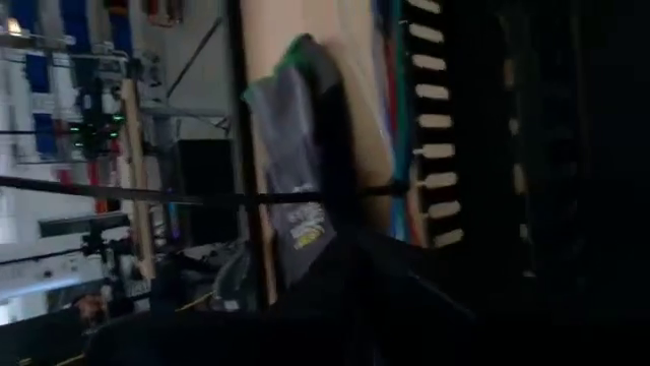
**Question:** Where along the depth axis is the point at (362, 205), counting from the camera in cm? Use a full sentence.
**Answer:** From the viewpoint of this photo, the point at (362, 205) is 23 centimetres away.

**Question:** I want to know how far the point at (191, 294) is from the camera. [cm] Use a full sentence.
**Answer:** The camera's distance to the point at (191, 294) comes out to 208 centimetres.

**Question:** Estimate the distance from the camera to the point at (254, 62). [cm] Use a full sentence.
**Answer:** From the look of it, the point at (254, 62) is 36 centimetres from the camera.

**Question:** Can you tell if the point at (74, 37) is more than 300 centimetres away from the camera? True or false?
**Answer:** True

